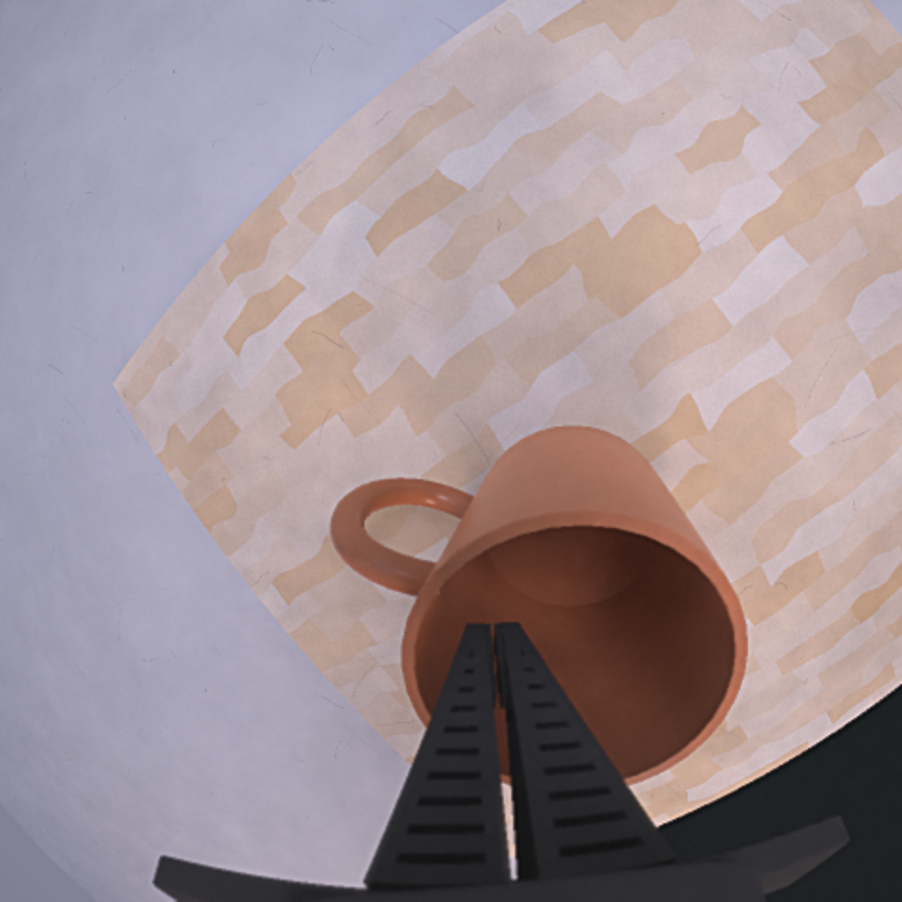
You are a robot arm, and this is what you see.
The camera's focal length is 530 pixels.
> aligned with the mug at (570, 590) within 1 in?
No
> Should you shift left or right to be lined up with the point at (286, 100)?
Relative to my fingers, the point at (286, 100) is on my left.
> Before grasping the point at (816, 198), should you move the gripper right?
Yes
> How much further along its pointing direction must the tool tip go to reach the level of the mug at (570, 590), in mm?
In the pointing direction, the distance still to close between the jaws and the mug at (570, 590) is 76 mm.
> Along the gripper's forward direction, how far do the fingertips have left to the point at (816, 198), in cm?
Only counting the approach direction, the point at (816, 198) is forward of the fingertip plane by 10.6 cm.
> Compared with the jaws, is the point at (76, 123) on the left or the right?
The point at (76, 123) lies to the gripper's left.
